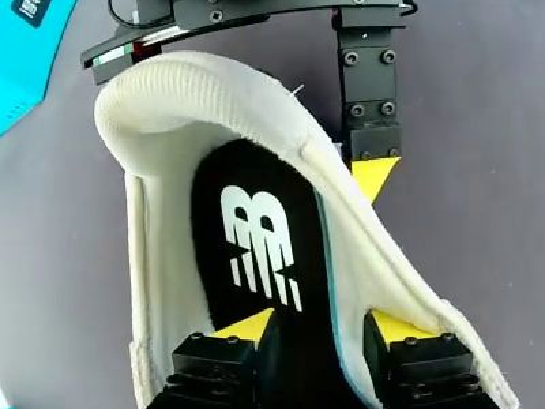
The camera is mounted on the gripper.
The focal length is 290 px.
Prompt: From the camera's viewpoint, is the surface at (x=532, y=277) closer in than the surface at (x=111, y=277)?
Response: yes

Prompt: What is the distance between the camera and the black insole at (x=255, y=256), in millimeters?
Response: 131 mm

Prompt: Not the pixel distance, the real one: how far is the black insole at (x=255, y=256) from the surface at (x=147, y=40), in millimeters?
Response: 106 mm

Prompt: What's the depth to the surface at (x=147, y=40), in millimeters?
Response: 97 mm

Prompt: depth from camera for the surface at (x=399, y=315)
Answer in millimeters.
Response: 87 mm

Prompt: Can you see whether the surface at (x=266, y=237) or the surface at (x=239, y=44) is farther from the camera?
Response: the surface at (x=239, y=44)

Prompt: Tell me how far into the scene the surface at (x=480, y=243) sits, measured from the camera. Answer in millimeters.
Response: 139 mm

